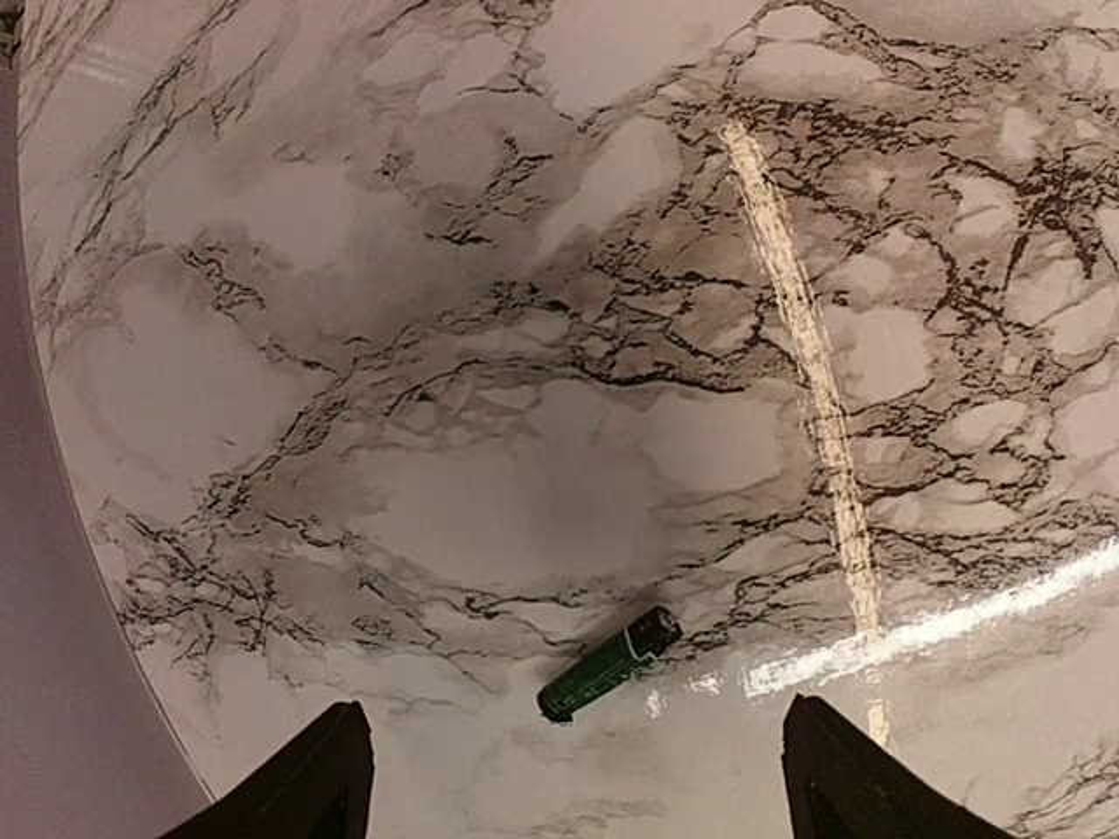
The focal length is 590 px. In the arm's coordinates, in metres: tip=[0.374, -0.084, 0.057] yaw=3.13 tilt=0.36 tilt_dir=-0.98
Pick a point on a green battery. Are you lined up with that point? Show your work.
Green battery: pixel (632, 651)
Spot straight below the gripper: (615, 626)
Error right in the picture: about 0.004 m
Error up in the picture: about -0.005 m
Picture right, in the arm's axes = (cos(yaw), sin(yaw)) = (cos(3.13), sin(3.13)) = (-1.000, 0.012)
Picture up, in the arm's axes = (-sin(yaw), cos(yaw)) = (-0.012, -1.000)
Move = error right * picture right + error up * picture up = 0.004 * (-1.000, 0.012) + (-0.005) * (-0.012, -1.000) = (-0.004, 0.005) m
Target = tip + move = (0.374, -0.084) + (-0.004, 0.005) = (0.370, -0.079) m
Distance to move = sqrt((-0.004)^2 + 0.005^2) = 0.006 m
Lined up (within 0.02 m)? 0.006 < 0.02, so yes
